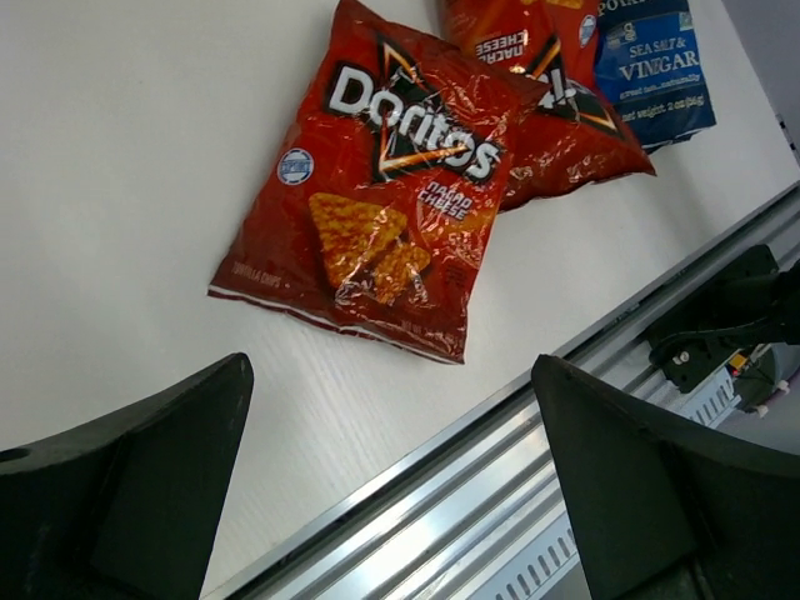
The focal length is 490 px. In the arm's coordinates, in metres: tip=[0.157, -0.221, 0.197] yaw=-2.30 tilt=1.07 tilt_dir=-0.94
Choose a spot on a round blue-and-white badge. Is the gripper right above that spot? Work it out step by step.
Round blue-and-white badge: at (295, 168)
Spot straight below the gripper: (293, 376)
Gap right in the image ≈ -0.011 m
Gap up in the image ≈ 0.131 m
Image right, in the arm's axes = (cos(yaw), sin(yaw)) = (cos(-2.30), sin(-2.30)) = (-0.666, -0.746)
Image up, in the arm's axes = (-sin(yaw), cos(yaw)) = (0.746, -0.666)
Move = gap right × image right + gap up × image up = -0.011 × (-0.666, -0.746) + 0.131 × (0.746, -0.666) = (0.105, -0.079) m
Target = tip + move = (0.157, -0.221) + (0.105, -0.079) = (0.262, -0.300) m
Length of the move = √(0.105² + (-0.079)²) = 0.131 m
Lined up (within 0.02 m)? 0.131 ≥ 0.02, so no
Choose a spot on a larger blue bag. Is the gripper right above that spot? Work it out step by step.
Larger blue bag: at (648, 71)
Spot straight below the gripper: (293, 376)
Gap right in the image ≈ 0.299 m
Gap up in the image ≈ 0.281 m
Image right, in the arm's axes = (cos(yaw), sin(yaw)) = (cos(-2.30), sin(-2.30)) = (-0.666, -0.746)
Image up, in the arm's axes = (-sin(yaw), cos(yaw)) = (0.746, -0.666)
Move = gap right × image right + gap up × image up = 0.299 × (-0.666, -0.746) + 0.281 × (0.746, -0.666) = (0.010, -0.410) m
Target = tip + move = (0.157, -0.221) + (0.010, -0.410) = (0.167, -0.631) m
Length of the move = √(0.010² + (-0.410)²) = 0.410 m
Lined up (within 0.02 m)? 0.410 ≥ 0.02, so no
